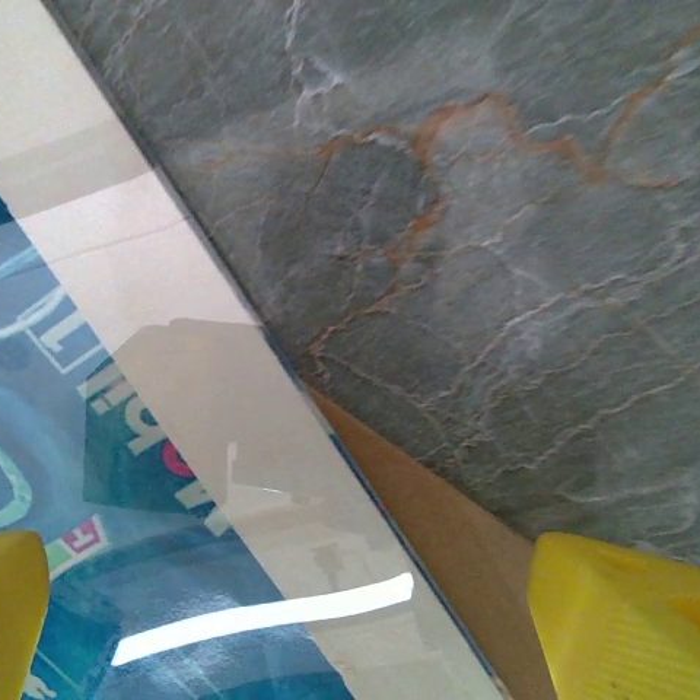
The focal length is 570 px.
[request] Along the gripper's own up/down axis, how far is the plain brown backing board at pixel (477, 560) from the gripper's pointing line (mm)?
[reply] 9 mm down
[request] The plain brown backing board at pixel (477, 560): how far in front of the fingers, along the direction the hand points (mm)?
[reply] 8 mm
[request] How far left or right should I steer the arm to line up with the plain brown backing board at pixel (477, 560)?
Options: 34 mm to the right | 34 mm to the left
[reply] 34 mm to the right
